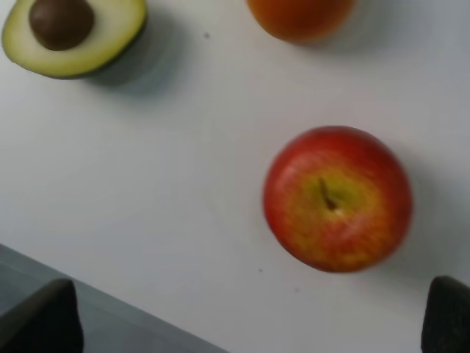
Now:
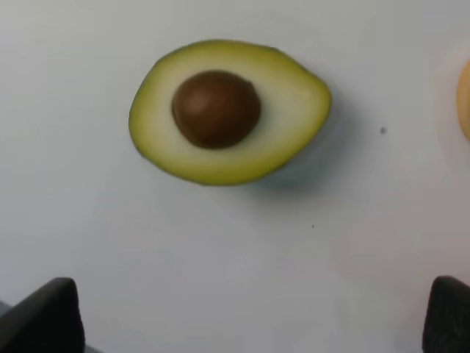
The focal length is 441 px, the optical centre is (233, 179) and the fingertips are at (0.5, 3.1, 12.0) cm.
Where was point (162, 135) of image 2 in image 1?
[24, 44]
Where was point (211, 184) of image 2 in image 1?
[63, 77]
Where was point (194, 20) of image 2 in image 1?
out of view
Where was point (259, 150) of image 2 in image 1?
[97, 48]
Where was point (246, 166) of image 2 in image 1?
[87, 61]
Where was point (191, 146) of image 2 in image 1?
[45, 50]
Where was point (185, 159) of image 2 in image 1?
[42, 59]
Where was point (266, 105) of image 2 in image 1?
[97, 13]
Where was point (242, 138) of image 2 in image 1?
[82, 40]
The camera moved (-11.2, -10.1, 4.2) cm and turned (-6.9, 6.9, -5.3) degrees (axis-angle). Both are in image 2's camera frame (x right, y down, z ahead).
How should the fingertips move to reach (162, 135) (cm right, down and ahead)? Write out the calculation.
Match in image 1: (24, 44)
Lens distortion: small
Corrected for the turn = (24, 44) rotated by (6.9, -6.9, 5.3) degrees = (-40, -53)
Shift in x = -40 - 162 = -202 px
Pixels from centre = -40 - 233 = -273 px
Depth = (focal length * move right - pixels from centre * move ahead) / shift = (441 * (-11.2) - (-273) * 4.2) / (-202) = (-4939.2 - (-1146.6)) / (-202) = -3792.6 / (-202) = 18.8 cm
Right of the camera = (x - centre x) * depth / focal length = (162 - 233) * 18.8 / 441 = -3.0 cm
Down from the camera = (y - centre y) * depth / focal length = (135 - 179) * 18.8 / 441 = -1.9 cm
Offset = (right, down, depth) - fingertips = (-3.0, -1.9, 18.8) - (0.5, 3.1, 12.0) = (-3.5, -5.0, 6.8) cm
Between the fingers? no
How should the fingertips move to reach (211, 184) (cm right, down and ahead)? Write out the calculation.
Match in image 1: (63, 77)
Lens distortion: small
Corrected for the turn = (63, 77) rotated by (6.9, -6.9, 5.3) degrees = (4, -8)
Shift in x = 4 - 211 = -207 px
Pixels from centre = 4 - 233 = -229 px
Depth = (focal length * move right - pixels from centre * move ahead) / shift = (441 * (-11.2) - (-229) * 4.2) / (-207) = (-4939.2 - (-961.8)) / (-207) = -3977.4 / (-207) = 19.2 cm
Right of the camera = (x - centre x) * depth / focal length = (211 - 233) * 19.2 / 441 = -1.0 cm
Down from the camera = (y - centre y) * depth / focal length = (184 - 179) * 19.2 / 441 = 0.2 cm
Offset = (right, down, depth) - fingertips = (-1.0, 0.2, 19.2) - (0.5, 3.1, 12.0) = (-1.5, -2.9, 7.2) cm
Between the fingers? no
